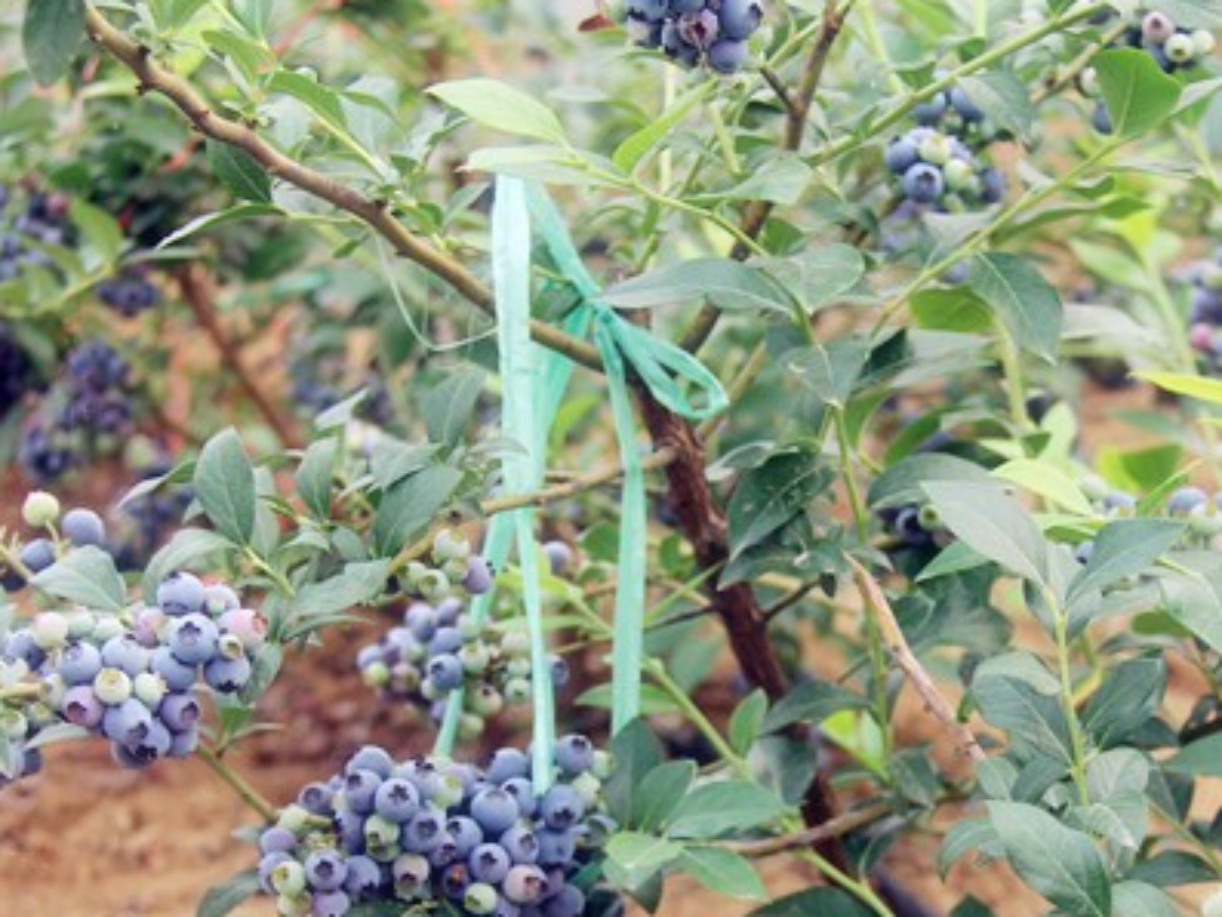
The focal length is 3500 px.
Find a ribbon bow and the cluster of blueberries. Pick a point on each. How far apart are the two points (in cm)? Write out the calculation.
Ribbon bow: pixel (534, 420), depth ≈ 97.1 cm
Cluster of blueberries: pixel (447, 841), depth ≈ 92.8 cm
Offset across the image ≈ 11.8 cm
Depth offset = 97.1 − 92.8 = 4.3 cm
Distance = √(offset across the image² + depth offset²) = √(11.8² + 4.3²) = 12.6 cm
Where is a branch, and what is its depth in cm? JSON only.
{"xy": [820, 792], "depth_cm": 106.1}
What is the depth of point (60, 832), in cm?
151.6
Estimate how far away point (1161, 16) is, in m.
0.96
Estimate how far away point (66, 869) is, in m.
1.49
